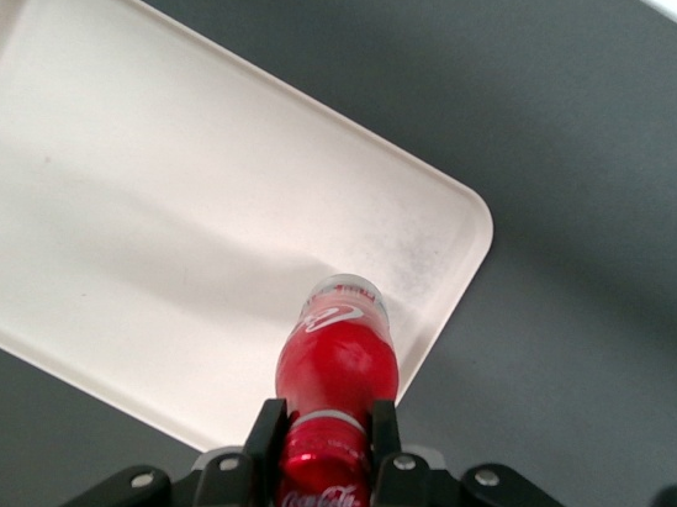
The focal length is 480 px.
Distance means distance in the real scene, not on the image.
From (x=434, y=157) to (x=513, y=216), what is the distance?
0.074 metres

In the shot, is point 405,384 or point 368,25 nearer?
point 368,25

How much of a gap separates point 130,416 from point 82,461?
5.4 centimetres

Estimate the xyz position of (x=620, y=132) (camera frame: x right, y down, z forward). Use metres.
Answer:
(0.208, -0.089, 0.343)

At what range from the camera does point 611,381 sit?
36.0 cm

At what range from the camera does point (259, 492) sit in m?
0.119

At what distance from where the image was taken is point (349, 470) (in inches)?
4.62

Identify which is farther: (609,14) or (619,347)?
(619,347)

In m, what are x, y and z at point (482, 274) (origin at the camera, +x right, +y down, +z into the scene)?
(0.108, 0.016, 0.353)

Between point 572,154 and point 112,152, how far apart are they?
33.6 cm

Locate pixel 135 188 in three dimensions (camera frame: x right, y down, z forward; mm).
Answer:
(-148, -47, 350)

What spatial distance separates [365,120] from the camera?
344mm

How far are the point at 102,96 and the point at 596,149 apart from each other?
36.0 centimetres

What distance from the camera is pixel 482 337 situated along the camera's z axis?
35.8 centimetres

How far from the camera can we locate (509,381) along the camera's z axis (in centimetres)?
36.1

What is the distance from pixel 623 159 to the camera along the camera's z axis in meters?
0.345

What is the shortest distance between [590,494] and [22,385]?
0.451 metres

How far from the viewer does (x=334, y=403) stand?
0.142m

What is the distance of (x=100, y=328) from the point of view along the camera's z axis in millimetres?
359

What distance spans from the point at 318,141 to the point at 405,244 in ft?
0.323
